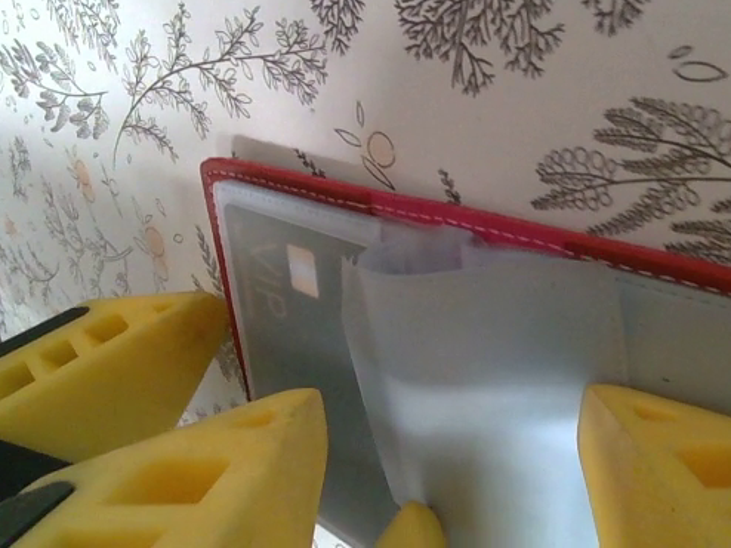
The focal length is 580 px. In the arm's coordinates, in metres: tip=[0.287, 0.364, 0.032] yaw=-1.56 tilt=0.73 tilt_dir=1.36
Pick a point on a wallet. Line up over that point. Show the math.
Wallet: pixel (452, 329)
Where the gripper would land: (493, 383)
Gap right in the image ≈ -0.008 m
Gap up in the image ≈ 0.009 m
Image right, in the arm's axes = (cos(yaw), sin(yaw)) = (cos(-1.56), sin(-1.56)) = (0.011, -1.000)
Image up, in the arm's axes = (-sin(yaw), cos(yaw)) = (1.000, 0.011)
Move = gap right × image right + gap up × image up = -0.008 × (0.011, -1.000) + 0.009 × (1.000, 0.011) = (0.009, 0.008) m
New position = tip + move = (0.287, 0.364) + (0.009, 0.008) = (0.296, 0.372) m
Distance to move = √(0.009² + 0.008²) = 0.012 m
Lined up already (within 0.02 m)? 0.012 < 0.02, so yes
